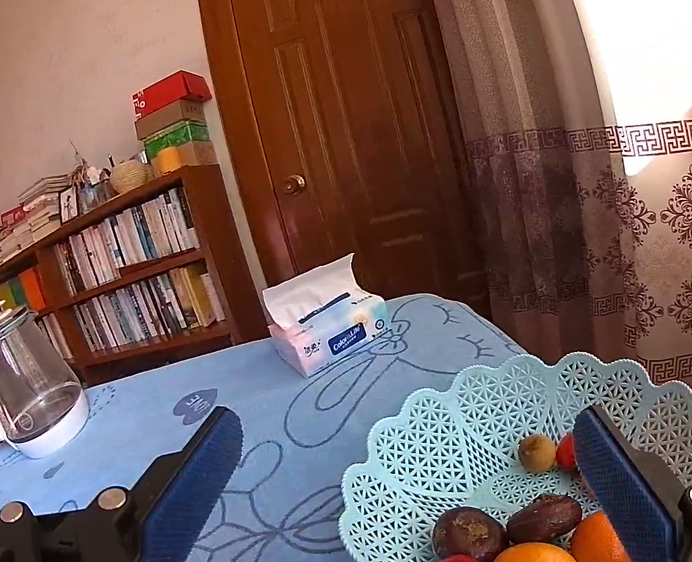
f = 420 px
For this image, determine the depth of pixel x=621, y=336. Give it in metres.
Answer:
Approx. 0.82 meters
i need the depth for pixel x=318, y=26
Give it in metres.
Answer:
Approx. 1.23 meters
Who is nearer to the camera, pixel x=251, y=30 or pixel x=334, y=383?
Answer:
Pixel x=334, y=383
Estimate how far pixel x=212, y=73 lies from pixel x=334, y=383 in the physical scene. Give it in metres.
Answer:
Approx. 1.33 meters
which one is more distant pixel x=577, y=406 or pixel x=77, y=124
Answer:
Pixel x=77, y=124
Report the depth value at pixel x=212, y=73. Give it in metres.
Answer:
Approx. 1.32 meters
